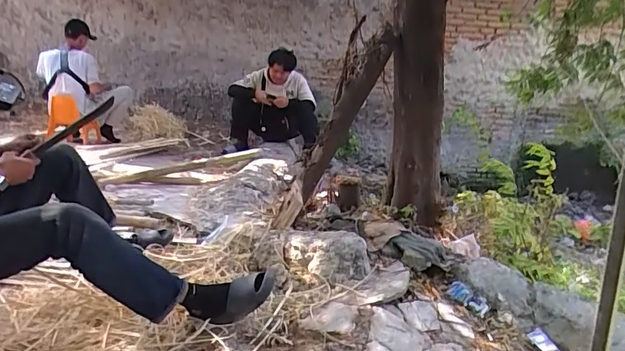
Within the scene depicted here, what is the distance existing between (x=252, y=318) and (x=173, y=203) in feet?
4.461

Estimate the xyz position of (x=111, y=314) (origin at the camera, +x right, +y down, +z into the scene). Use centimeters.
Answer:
(-68.3, 47.3, 151.5)

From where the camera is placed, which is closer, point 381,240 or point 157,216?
point 381,240

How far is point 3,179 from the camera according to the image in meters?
1.389

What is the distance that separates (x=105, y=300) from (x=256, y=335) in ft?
1.867

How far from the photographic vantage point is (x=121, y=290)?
1.291 m

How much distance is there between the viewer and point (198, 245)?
211.0 cm

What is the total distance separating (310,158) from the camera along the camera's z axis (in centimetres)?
192.1

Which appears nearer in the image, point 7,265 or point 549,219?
point 7,265

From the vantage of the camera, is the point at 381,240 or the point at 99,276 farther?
the point at 381,240

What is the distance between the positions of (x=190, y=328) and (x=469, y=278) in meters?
1.043

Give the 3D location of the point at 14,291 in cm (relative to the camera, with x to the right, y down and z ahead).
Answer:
(-112.3, 43.9, 168.3)

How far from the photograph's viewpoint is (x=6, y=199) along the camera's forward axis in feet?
4.654

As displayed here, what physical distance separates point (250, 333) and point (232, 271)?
1.417 ft

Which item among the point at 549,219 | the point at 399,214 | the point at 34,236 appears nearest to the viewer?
the point at 34,236

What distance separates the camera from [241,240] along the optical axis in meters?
2.021

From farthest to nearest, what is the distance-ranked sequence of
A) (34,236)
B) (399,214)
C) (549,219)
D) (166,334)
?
1. (549,219)
2. (399,214)
3. (166,334)
4. (34,236)

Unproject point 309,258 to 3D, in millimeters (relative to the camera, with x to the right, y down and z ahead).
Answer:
(-10, 320, 1728)

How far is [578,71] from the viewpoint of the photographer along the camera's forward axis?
5.545ft

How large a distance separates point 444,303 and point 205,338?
0.867 meters

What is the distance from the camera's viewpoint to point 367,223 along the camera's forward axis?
1.976 meters

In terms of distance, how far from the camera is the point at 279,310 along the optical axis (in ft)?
4.969

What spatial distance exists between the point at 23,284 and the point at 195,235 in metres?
0.726
